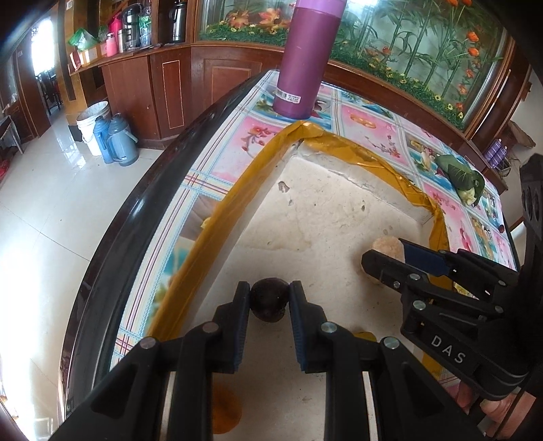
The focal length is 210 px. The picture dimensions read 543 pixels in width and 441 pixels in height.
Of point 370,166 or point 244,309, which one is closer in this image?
point 244,309

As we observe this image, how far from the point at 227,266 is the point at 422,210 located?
212mm

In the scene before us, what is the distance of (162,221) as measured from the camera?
15.4cm

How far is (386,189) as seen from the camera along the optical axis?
0.637 feet

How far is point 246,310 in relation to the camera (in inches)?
3.91

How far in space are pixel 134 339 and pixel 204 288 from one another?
0.065m

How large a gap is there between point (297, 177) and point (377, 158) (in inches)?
3.38

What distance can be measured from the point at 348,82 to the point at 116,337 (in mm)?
1242

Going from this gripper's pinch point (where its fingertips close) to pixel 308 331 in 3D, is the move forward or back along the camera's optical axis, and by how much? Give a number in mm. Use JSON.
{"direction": "back", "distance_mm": 53}

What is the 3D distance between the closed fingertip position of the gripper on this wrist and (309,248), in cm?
5.3

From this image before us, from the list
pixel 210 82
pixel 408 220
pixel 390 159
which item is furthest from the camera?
pixel 210 82

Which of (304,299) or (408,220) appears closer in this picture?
(304,299)

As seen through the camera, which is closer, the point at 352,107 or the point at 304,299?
the point at 304,299

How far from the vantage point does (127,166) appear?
3.741 ft

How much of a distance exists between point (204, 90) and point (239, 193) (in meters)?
1.266

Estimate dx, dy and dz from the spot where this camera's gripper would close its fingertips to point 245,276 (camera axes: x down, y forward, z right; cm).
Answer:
(-0.5, 1.4, -1.6)

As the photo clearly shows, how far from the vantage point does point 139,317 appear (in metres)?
0.116

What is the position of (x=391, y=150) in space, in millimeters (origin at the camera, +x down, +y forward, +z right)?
(-143, 290, 211)

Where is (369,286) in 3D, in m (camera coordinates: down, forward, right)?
(0.044, 0.156, 0.084)

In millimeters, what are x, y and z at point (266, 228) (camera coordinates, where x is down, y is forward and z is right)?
(-4, 165, -2)

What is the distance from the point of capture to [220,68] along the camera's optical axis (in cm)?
86.9

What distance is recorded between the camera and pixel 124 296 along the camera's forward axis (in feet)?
0.396

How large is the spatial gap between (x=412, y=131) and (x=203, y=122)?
1.370ft

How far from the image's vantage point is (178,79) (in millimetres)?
880

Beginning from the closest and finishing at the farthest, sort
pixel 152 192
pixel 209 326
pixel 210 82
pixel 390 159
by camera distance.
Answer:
pixel 209 326 → pixel 152 192 → pixel 390 159 → pixel 210 82

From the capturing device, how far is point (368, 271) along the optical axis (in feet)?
0.457

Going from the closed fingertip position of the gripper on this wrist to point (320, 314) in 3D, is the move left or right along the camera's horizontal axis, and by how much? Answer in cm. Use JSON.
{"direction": "right", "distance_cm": 2.4}
